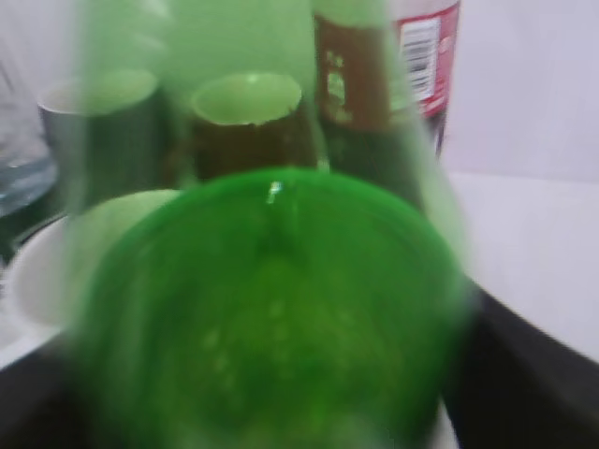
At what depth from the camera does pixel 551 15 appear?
31.1cm

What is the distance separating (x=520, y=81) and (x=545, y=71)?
0.017 m

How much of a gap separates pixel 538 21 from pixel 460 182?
4.80 inches

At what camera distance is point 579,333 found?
254 millimetres

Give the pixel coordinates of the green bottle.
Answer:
[272,310]

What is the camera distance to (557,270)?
0.286m

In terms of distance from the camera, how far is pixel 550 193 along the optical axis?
338mm

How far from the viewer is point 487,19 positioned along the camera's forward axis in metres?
0.323

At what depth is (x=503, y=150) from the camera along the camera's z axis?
36.5 cm

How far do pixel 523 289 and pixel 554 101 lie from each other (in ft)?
0.507

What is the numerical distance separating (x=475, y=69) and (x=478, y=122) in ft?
0.137

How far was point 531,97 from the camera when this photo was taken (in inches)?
13.62

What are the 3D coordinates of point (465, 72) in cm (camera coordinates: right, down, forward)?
(12.4, -10.3, 35.1)

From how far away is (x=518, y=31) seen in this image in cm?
32.0

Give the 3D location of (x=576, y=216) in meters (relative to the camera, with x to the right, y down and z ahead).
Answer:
(0.189, 0.006, 0.318)
